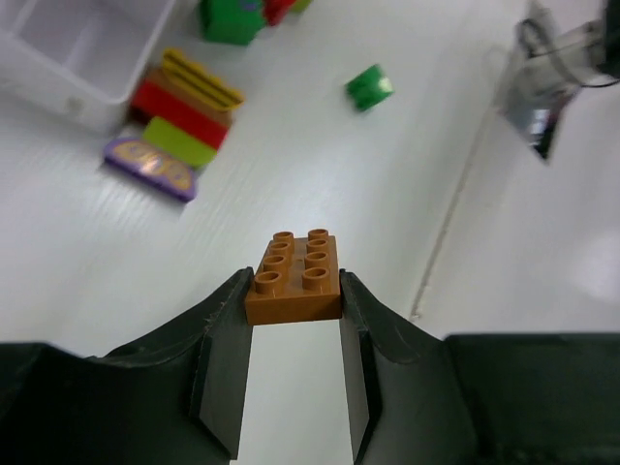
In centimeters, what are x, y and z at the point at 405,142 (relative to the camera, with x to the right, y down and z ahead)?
(9.7, -9.5, 40.0)

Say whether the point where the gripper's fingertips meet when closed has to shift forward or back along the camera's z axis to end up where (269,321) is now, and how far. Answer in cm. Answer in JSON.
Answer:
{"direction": "back", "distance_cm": 2.2}

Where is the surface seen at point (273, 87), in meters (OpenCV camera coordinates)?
(-0.035, -0.126, 0.329)

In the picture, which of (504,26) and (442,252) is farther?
(504,26)

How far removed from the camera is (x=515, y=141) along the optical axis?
488 mm

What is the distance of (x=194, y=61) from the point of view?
11.67 inches

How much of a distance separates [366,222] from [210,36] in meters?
0.208

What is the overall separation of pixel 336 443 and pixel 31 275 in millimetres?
273

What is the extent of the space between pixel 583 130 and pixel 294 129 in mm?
496

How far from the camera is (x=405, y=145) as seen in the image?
400 millimetres

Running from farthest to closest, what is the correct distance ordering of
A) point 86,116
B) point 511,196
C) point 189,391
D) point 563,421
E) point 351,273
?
1. point 511,196
2. point 86,116
3. point 351,273
4. point 189,391
5. point 563,421

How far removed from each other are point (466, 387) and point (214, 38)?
0.326 meters

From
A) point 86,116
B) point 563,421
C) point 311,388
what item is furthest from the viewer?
point 311,388

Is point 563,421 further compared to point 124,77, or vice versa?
point 124,77

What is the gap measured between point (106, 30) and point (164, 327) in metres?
0.264

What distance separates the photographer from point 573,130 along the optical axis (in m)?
0.560

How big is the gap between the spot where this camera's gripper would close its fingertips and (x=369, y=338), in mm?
70

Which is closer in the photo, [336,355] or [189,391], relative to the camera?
[189,391]

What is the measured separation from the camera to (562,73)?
46.5 centimetres

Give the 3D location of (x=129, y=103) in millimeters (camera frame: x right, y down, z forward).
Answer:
(-114, -80, 234)

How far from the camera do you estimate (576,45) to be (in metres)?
0.442

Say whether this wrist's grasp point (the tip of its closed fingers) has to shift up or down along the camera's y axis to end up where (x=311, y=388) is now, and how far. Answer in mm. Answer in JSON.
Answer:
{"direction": "down", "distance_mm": 116}

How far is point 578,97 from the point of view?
0.576m

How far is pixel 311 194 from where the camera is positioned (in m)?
0.340

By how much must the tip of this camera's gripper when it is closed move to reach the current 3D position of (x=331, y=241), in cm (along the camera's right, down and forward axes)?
(1.5, -1.4, 2.4)

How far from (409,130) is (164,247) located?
0.898 ft

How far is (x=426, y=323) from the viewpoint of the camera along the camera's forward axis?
39.3cm
